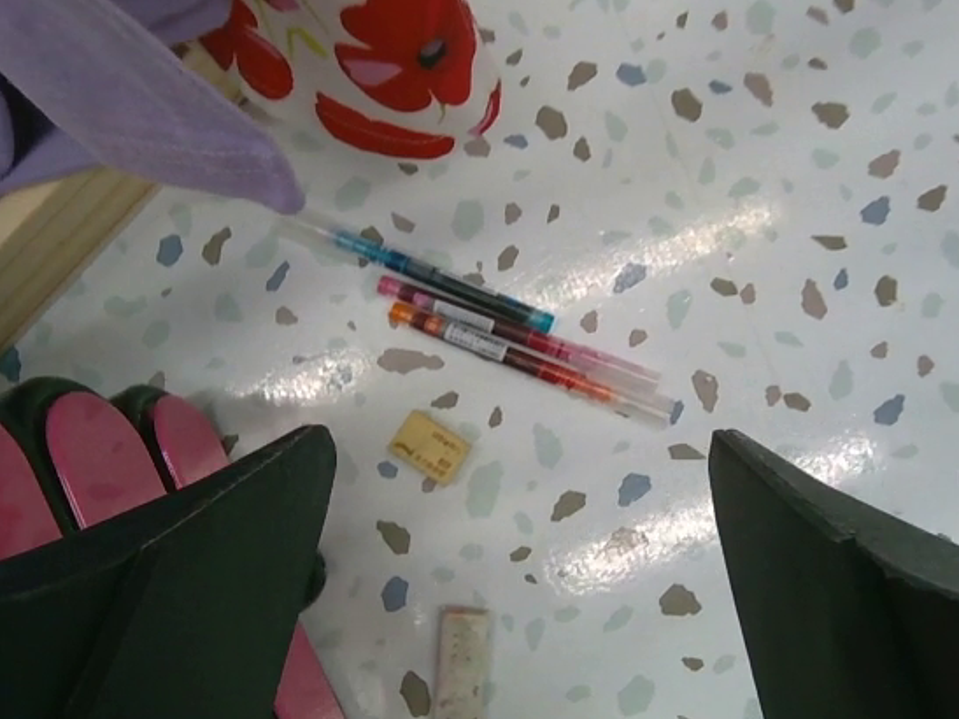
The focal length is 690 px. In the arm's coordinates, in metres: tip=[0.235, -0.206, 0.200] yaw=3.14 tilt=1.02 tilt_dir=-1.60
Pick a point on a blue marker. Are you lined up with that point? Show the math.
Blue marker: at (346, 239)
Where the gripper would land if lowered vertically: (518, 446)
Error right in the image ≈ -0.083 m
Error up in the image ≈ 0.097 m
Image right, in the arm's axes = (cos(yaw), sin(yaw)) = (cos(3.14), sin(3.14)) = (-1.000, 0.002)
Image up, in the arm's axes = (-sin(yaw), cos(yaw)) = (-0.002, -1.000)
Move = error right * image right + error up * image up = -0.083 * (-1.000, 0.002) + 0.097 * (-0.002, -1.000) = (0.083, -0.097) m
New position = tip + move = (0.235, -0.206) + (0.083, -0.097) = (0.318, -0.303) m
Length of the move = sqrt(0.083^2 + (-0.097)^2) = 0.128 m
Lined up (within 0.02 m)? 0.128 >= 0.02, so no
